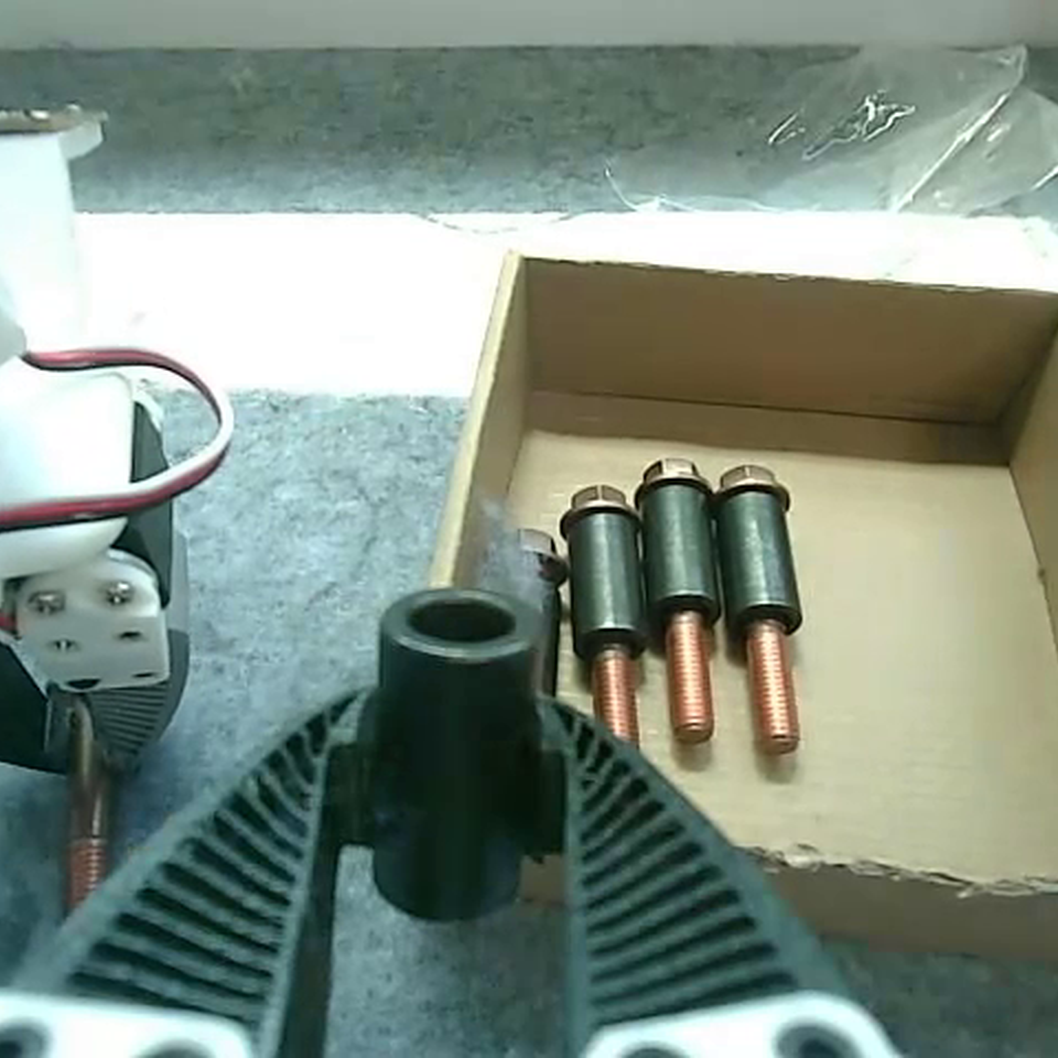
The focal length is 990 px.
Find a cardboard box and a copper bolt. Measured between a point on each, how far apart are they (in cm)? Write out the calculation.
Cardboard box: pixel (981, 792), depth ≈ 22.4 cm
Copper bolt: pixel (772, 684), depth ≈ 22.9 cm
Offset across the image ≈ 5.1 cm
Depth offset = 22.9 − 22.4 = 0.5 cm
Straight-line distance = √(offset across the image² + depth offset²) = √(5.1² + 0.5²) = 5.1 cm
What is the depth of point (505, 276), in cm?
25.4
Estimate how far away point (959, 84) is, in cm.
34.6
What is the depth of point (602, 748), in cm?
11.3
